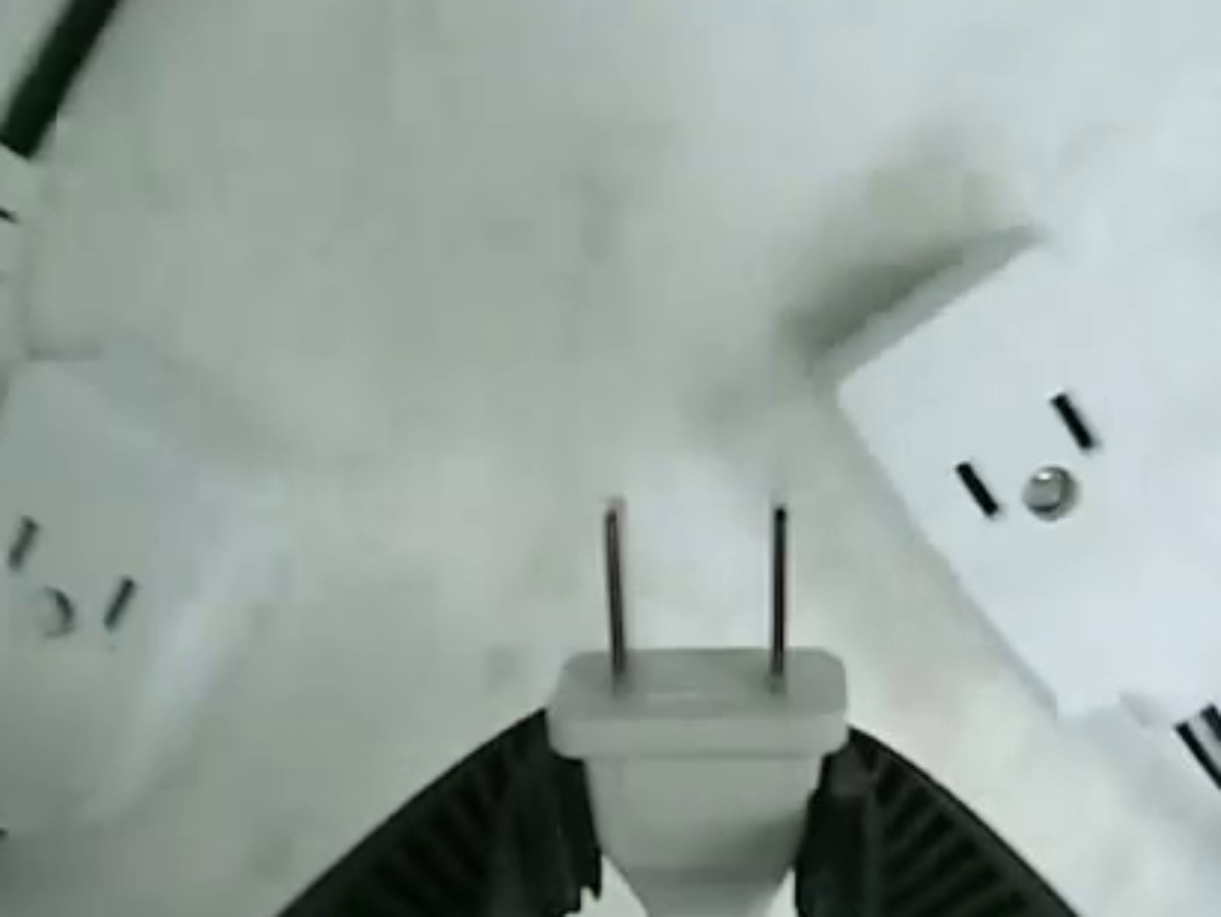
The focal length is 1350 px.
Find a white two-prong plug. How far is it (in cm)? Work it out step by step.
Position in the image: (698, 727)
Opposite edges: (549, 734), (806, 812)
Size in the image = √((806 - 549)² + (812 - 734)²) = 269 px
Actual size ≈ 2.5 cm
Distance = focal length × actual size / size in the image = 1350 × 2.5 / 269 = 12.5 cm
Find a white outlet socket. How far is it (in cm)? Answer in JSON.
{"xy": [1112, 522], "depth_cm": 16.2}
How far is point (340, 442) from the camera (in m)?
0.16
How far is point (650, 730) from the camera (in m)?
0.12
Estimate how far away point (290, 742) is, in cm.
17.3
